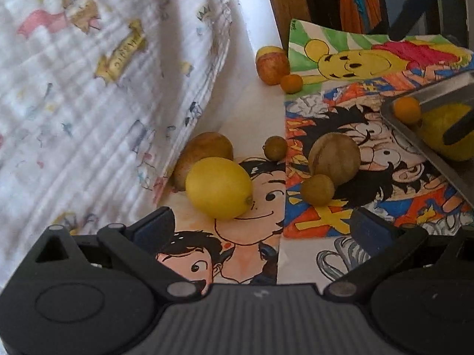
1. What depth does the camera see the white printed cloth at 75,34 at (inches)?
Estimated at 5.5 inches.
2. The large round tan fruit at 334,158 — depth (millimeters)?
231 millimeters or so.
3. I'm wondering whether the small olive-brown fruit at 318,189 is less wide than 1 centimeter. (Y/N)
N
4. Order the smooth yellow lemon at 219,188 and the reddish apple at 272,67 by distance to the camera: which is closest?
It looks like the smooth yellow lemon is nearer.
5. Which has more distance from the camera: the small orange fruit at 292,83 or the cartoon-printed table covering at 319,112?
The more distant is the small orange fruit.
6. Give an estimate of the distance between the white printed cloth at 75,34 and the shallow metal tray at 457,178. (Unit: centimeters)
Approximately 31.1 centimeters.
